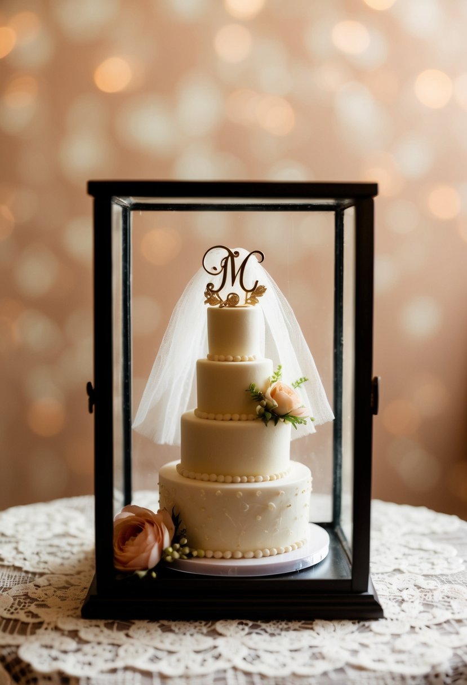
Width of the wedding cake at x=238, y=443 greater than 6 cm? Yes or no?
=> yes
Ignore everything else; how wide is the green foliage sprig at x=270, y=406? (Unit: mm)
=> Roughly 54 mm.
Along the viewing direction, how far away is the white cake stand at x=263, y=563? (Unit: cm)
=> 89.3 cm.
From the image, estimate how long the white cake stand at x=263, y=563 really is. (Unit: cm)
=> close to 13.6 cm
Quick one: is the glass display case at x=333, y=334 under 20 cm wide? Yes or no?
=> no
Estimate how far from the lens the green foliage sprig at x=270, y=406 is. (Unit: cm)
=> 90.6 cm.
